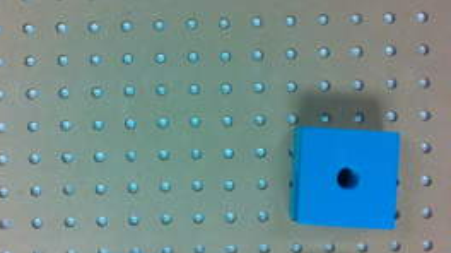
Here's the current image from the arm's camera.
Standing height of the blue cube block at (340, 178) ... 2.7 cm
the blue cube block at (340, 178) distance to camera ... 39.8 cm
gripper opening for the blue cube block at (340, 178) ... 7.3 cm
